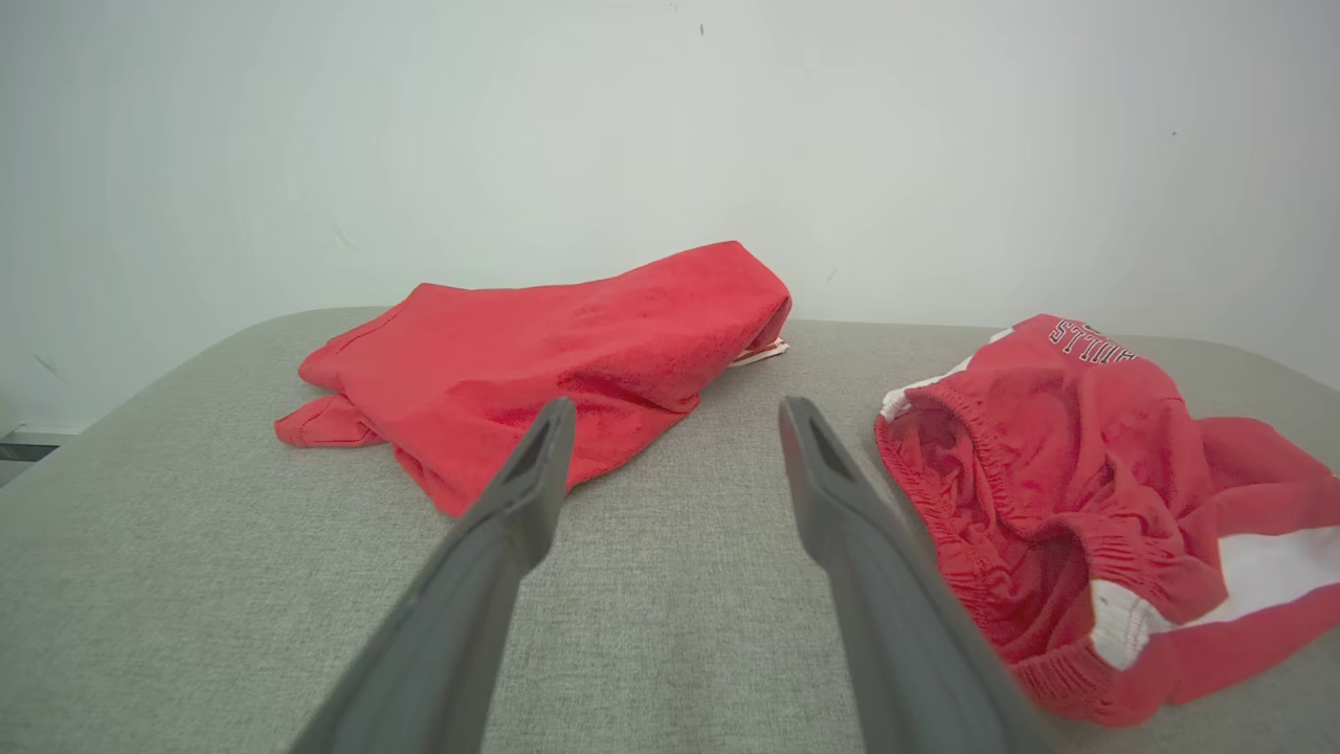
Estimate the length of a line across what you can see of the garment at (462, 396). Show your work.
Real size ~ 33.9 cm
Opposite edges: (275, 422), (779, 353)
Size in pixels = sqrt((779 - 275)**2 + (422 - 353)**2) = 509 px
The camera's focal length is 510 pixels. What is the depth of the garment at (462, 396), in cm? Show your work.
Distance from the camera = focal length * real size / size in pixels = 510 * 33.9 / 509 = 34.0 cm
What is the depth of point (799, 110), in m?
0.555
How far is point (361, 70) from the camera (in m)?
0.524
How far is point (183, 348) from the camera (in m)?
0.670
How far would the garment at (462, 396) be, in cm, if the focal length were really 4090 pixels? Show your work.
Distance from the camera = focal length * real size / size in pixels = 4090 * 33.9 / 509 = 272.4 cm
